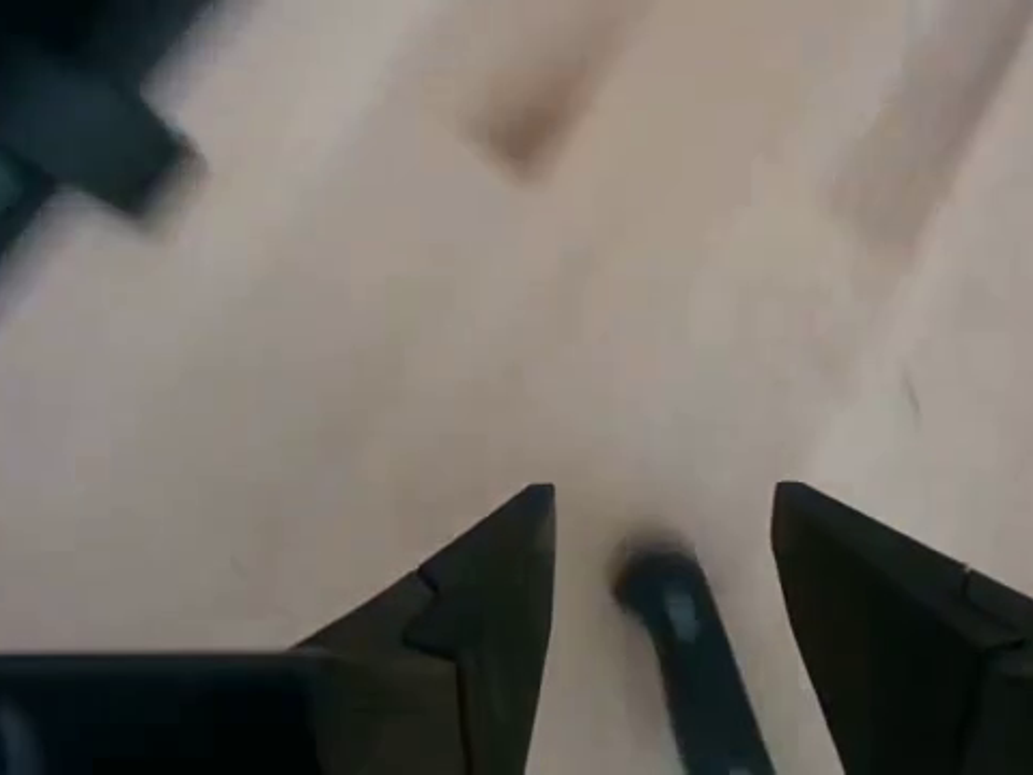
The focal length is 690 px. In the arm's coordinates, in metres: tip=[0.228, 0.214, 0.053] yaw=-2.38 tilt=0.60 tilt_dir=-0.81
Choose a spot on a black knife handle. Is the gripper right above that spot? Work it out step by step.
Black knife handle: pixel (683, 633)
Spot straight below the gripper: (641, 523)
Gap right in the picture ≈ 0.008 m
Gap up in the picture ≈ -0.025 m
Picture right, in the arm's axes = (cos(yaw), sin(yaw)) = (cos(-2.38), sin(-2.38)) = (-0.724, -0.690)
Picture up, in the arm's axes = (-sin(yaw), cos(yaw)) = (0.690, -0.724)
Move = gap right * picture right + gap up * picture up = 0.008 * (-0.724, -0.690) + (-0.025) * (0.690, -0.724) = (-0.023, 0.013) m
Goal = tip + move = (0.228, 0.214) + (-0.023, 0.013) = (0.205, 0.227) m
Length of the move = sqrt((-0.023)^2 + 0.013^2) = 0.026 m
Lined up (within 0.02 m)? 0.026 >= 0.02, so no
